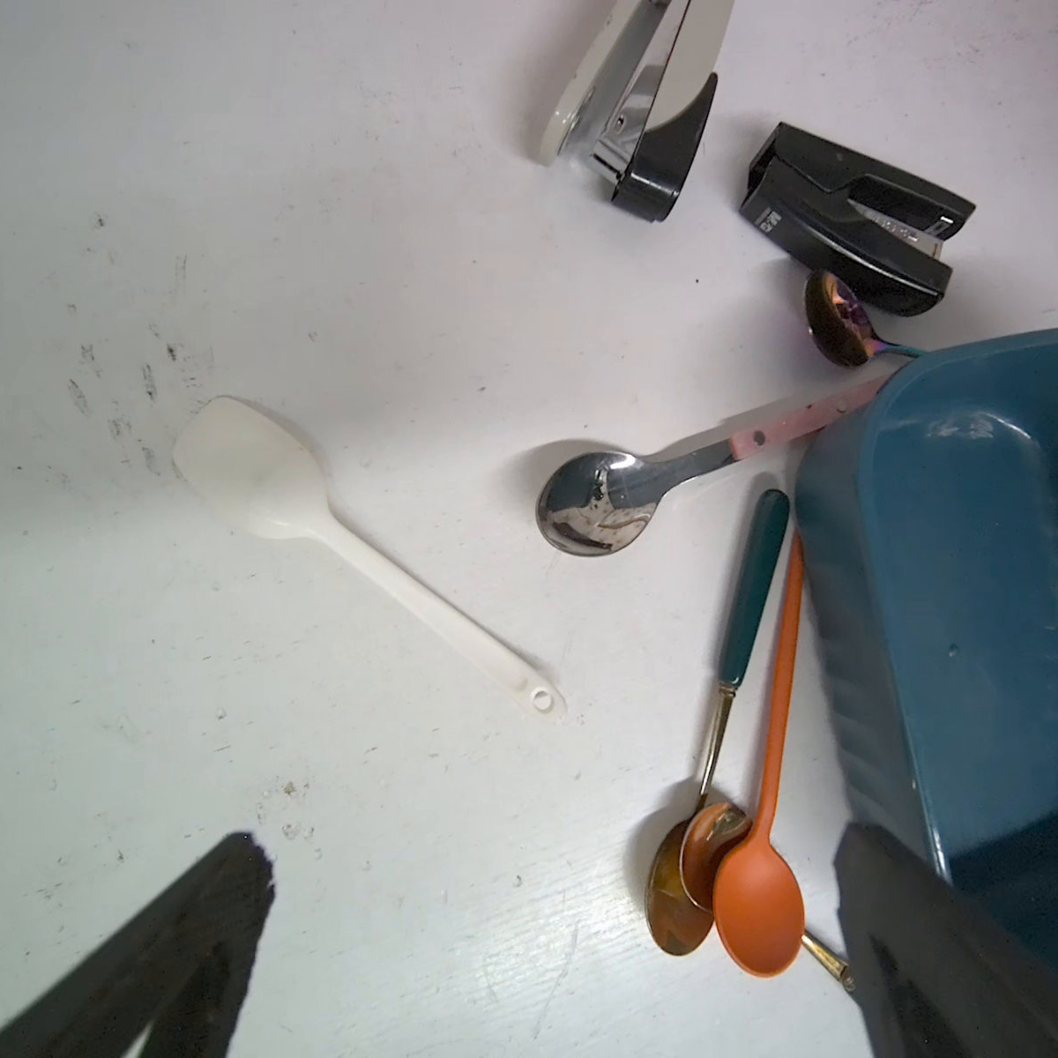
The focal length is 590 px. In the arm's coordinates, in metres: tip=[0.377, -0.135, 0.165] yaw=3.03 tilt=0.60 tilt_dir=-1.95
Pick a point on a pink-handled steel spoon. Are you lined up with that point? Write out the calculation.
Pink-handled steel spoon: pixel (592, 504)
Going straight down, the gripper lands at: (496, 696)
Gap right in the picture ≈ 0.035 m
Gap up in the picture ≈ 0.072 m
Picture right, in the arm's axes = (cos(yaw), sin(yaw)) = (cos(3.03), sin(3.03)) = (-0.994, 0.111)
Picture up, in the arm's axes = (-sin(yaw), cos(yaw)) = (-0.111, -0.994)
Move = gap right × picture right + gap up × picture up = 0.035 × (-0.994, 0.111) + 0.072 × (-0.111, -0.994) = (-0.043, -0.068) m
New position = tip + move = (0.377, -0.135) + (-0.043, -0.068) = (0.334, -0.203) m
Length of the move = √((-0.043)² + (-0.068)²) = 0.080 m
Lined up (within 0.02 m)? 0.080 ≥ 0.02, so no
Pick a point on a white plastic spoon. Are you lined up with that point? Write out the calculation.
White plastic spoon: pixel (261, 475)
Going straight down, the gripper lands at: (496, 696)
Gap right in the picture ≈ -0.094 m
Gap up in the picture ≈ 0.084 m
Picture right, in the arm's axes = (cos(yaw), sin(yaw)) = (cos(3.03), sin(3.03)) = (-0.994, 0.111)
Picture up, in the arm's axes = (-sin(yaw), cos(yaw)) = (-0.111, -0.994)
Move = gap right × picture right + gap up × picture up = -0.094 × (-0.994, 0.111) + 0.084 × (-0.111, -0.994) = (0.084, -0.094) m
New position = tip + move = (0.377, -0.135) + (0.084, -0.094) = (0.461, -0.229) m
Length of the move = √(0.084² + (-0.094)²) = 0.126 m
Lined up (within 0.02 m)? 0.126 ≥ 0.02, so no
